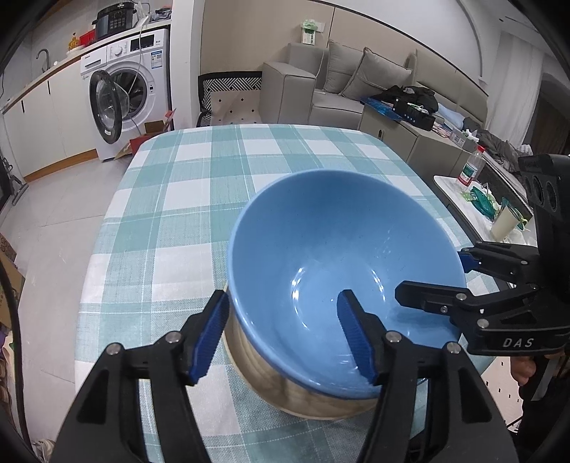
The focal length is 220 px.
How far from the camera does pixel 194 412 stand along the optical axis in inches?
5.48

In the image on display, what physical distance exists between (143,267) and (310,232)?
20.6cm

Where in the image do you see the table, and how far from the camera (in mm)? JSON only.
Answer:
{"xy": [171, 199], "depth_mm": 312}

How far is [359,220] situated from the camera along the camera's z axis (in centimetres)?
19.1

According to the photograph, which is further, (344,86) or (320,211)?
(344,86)

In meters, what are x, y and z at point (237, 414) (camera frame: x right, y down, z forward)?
(-0.042, 0.160, 0.146)

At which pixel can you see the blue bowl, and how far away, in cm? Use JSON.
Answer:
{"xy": [331, 249], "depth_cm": 19.6}

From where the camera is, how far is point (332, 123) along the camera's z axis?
1.164m

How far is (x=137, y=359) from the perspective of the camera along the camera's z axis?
60 mm

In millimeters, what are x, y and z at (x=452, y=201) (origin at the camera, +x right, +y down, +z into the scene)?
(623, -131, 623)

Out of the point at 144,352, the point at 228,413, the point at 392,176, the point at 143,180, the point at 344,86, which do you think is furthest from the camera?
the point at 344,86

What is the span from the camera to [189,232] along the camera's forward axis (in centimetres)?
27.5

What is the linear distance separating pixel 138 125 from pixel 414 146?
4.969 ft

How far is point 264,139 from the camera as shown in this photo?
480 millimetres

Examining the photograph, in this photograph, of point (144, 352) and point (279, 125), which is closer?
point (144, 352)

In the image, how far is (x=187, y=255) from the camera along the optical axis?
25.0cm

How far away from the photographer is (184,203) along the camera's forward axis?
0.311 metres

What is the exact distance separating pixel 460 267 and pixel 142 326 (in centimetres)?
29.9

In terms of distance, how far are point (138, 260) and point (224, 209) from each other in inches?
5.69
